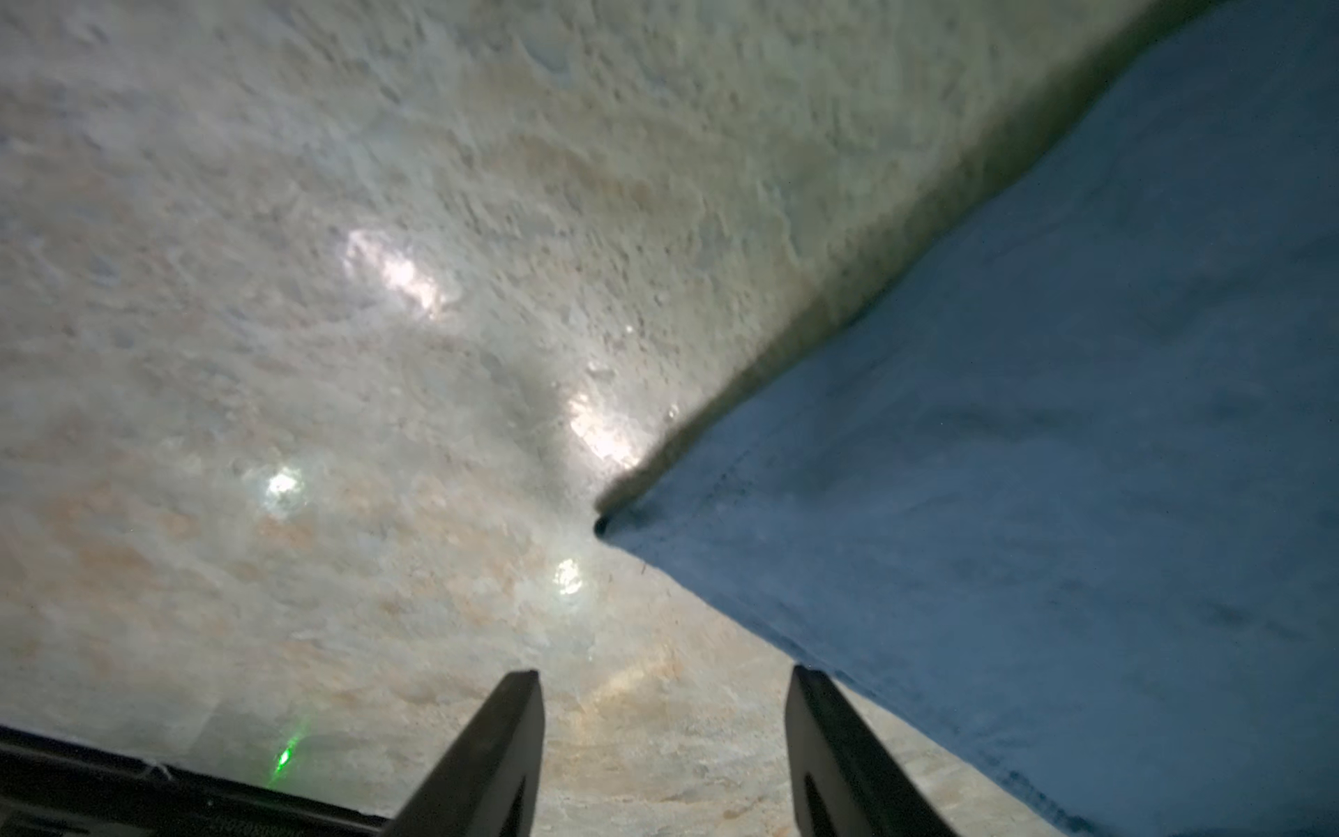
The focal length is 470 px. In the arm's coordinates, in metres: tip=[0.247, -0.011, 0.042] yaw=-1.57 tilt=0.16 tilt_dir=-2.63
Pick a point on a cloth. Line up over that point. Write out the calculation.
Cloth: at (1015, 510)
Going straight down, the gripper lands at: (651, 549)
Offset right in the picture: about 0.096 m
Offset up in the picture: about 0.008 m
Picture right, in the arm's axes = (cos(yaw), sin(yaw)) = (cos(-1.57), sin(-1.57)) = (0.001, -1.000)
Picture up, in the arm's axes = (-sin(yaw), cos(yaw)) = (1.000, 0.001)
Move = offset right * picture right + offset up * picture up = 0.096 * (0.001, -1.000) + 0.008 * (1.000, 0.001) = (0.008, -0.096) m
Target = tip + move = (0.247, -0.011) + (0.008, -0.096) = (0.255, -0.107) m
Distance to move = sqrt(0.008^2 + (-0.096)^2) = 0.096 m
Already lined up (within 0.02 m)? 0.096 >= 0.02, so no
